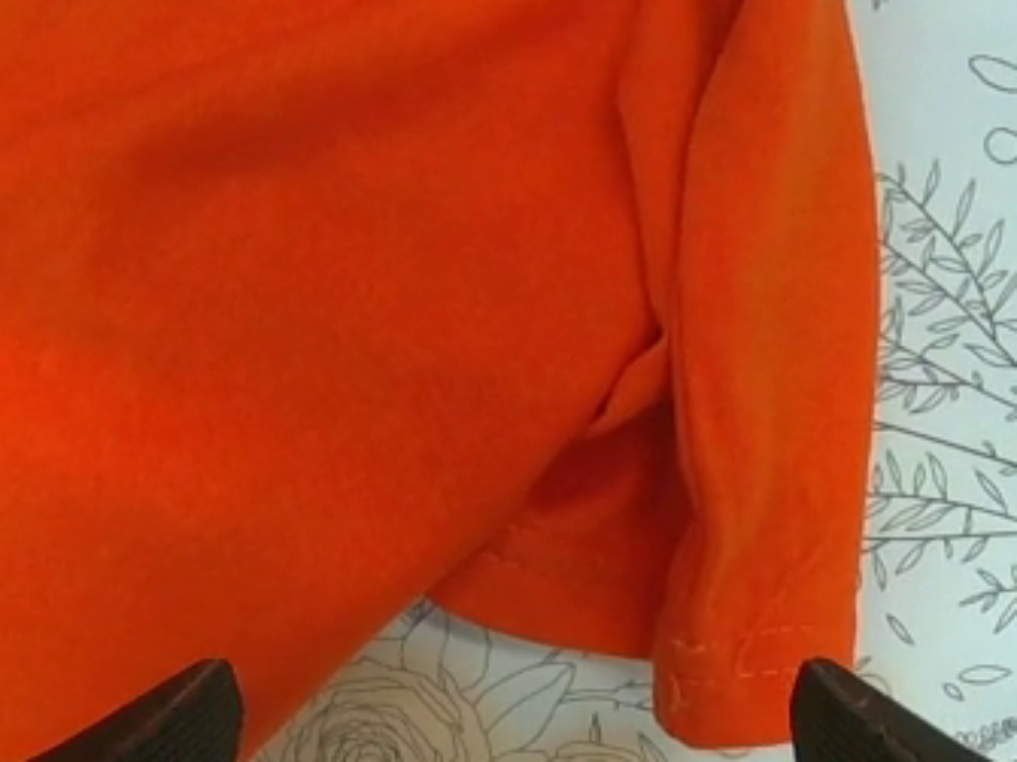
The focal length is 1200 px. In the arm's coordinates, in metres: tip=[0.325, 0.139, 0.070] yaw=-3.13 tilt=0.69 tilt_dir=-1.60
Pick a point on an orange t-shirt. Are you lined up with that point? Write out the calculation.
Orange t-shirt: at (141, 232)
Spot straight below the gripper: (507, 607)
Gap right in the image ≈ -0.054 m
Gap up in the image ≈ 0.059 m
Image right, in the arm's axes = (cos(yaw), sin(yaw)) = (cos(-3.13), sin(-3.13)) = (-1.000, -0.012)
Image up, in the arm's axes = (-sin(yaw), cos(yaw)) = (0.012, -1.000)
Move = gap right * image right + gap up * image up = -0.054 * (-1.000, -0.012) + 0.059 * (0.012, -1.000) = (0.055, -0.058) m
Target = tip + move = (0.325, 0.139) + (0.055, -0.058) = (0.380, 0.081) m
Length of the move = sqrt(0.055^2 + (-0.058)^2) = 0.080 m
Lined up (within 0.02 m)? 0.080 >= 0.02, so no
